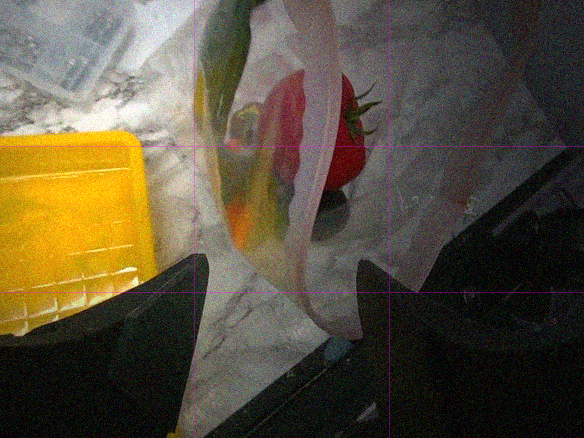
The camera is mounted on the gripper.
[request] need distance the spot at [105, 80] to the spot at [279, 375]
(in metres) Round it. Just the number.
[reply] 0.39
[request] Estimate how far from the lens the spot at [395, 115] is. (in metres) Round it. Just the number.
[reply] 0.53
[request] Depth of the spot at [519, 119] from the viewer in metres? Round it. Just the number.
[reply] 0.61
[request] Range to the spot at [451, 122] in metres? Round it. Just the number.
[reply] 0.56
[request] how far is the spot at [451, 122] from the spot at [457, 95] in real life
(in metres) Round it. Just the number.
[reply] 0.06
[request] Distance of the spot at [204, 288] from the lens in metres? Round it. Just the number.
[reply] 0.15
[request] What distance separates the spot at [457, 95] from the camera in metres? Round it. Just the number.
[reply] 0.57
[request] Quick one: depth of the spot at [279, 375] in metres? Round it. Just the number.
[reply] 0.40
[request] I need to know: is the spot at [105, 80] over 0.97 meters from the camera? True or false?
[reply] false
